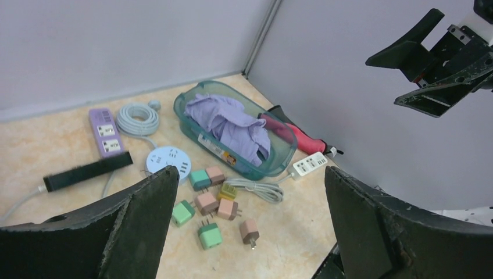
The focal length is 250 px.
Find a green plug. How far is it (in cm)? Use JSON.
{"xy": [209, 233], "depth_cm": 54.5}
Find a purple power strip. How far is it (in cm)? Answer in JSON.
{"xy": [108, 140], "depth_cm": 59.4}
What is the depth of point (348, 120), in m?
0.927
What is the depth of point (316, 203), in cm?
76.0
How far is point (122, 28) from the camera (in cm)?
62.8
